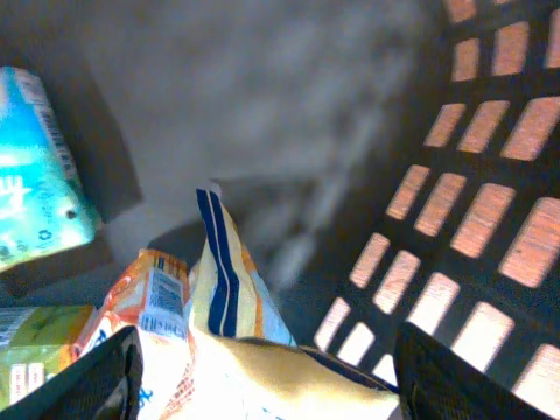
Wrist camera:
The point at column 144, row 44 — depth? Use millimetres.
172 mm
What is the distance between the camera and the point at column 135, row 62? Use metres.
0.173 m
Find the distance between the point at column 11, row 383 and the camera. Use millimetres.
153 mm
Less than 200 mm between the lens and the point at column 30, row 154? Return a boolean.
True
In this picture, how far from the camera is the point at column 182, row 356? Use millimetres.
137 mm
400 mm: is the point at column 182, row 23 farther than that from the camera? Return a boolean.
False
